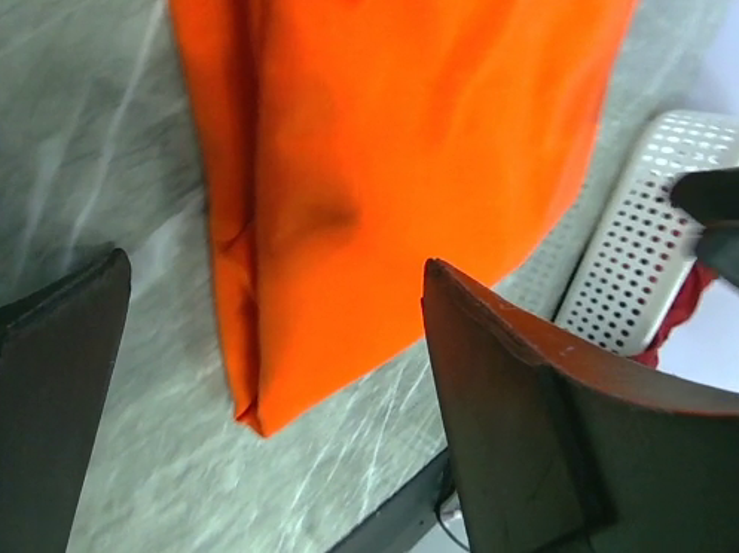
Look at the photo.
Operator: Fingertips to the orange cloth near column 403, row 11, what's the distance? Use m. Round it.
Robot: 0.07 m
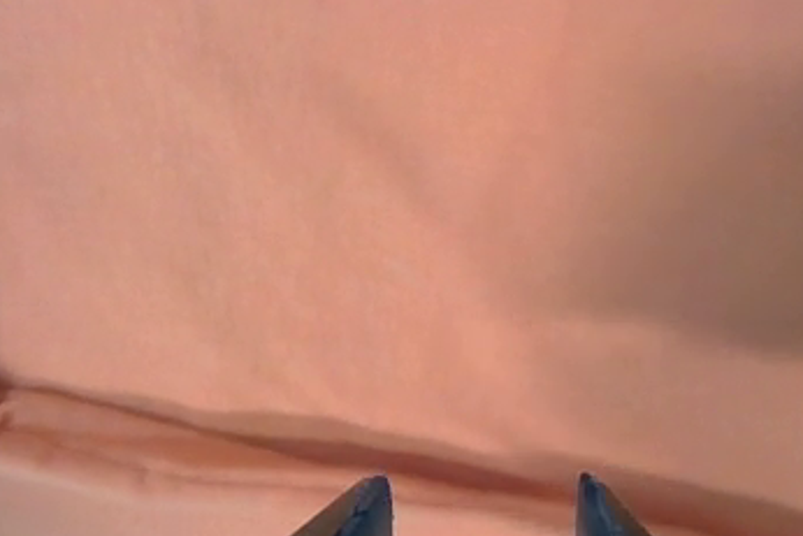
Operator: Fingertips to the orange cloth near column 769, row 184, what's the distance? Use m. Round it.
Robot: 0.07 m
